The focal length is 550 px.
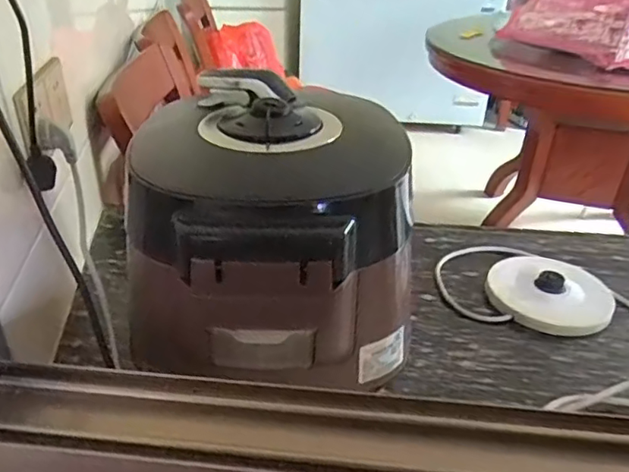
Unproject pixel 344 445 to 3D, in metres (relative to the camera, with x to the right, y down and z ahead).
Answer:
(0.019, 0.137, 0.365)

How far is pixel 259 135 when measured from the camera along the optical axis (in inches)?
19.25

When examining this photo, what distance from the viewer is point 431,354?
0.656 m

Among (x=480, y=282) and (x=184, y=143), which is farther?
(x=480, y=282)

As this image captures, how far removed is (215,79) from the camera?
0.558 meters

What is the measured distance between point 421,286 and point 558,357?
0.183 m

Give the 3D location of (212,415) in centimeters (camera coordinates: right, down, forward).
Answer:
(-7.0, 12.2, 37.1)

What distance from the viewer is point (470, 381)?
62.5cm

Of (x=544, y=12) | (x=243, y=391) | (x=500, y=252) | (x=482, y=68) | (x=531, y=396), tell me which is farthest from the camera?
(x=544, y=12)

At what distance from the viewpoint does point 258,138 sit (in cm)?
48.9

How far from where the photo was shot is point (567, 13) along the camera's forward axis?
7.360 feet

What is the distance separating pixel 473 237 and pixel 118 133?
58.6cm

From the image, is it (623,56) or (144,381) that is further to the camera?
(623,56)

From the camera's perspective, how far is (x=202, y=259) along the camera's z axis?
16.29 inches

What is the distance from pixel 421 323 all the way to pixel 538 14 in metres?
1.861

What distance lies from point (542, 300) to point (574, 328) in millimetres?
49

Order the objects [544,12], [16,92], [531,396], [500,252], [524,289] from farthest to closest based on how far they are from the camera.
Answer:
[544,12], [500,252], [524,289], [531,396], [16,92]

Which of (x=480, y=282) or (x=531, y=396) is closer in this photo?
(x=531, y=396)

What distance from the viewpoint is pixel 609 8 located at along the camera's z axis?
2.047 metres

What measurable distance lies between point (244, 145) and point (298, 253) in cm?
12.4

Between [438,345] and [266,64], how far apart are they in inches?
63.20

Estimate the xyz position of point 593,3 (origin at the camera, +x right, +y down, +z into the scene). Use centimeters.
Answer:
(108.6, -91.0, 226.4)

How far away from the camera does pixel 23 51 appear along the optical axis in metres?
0.511
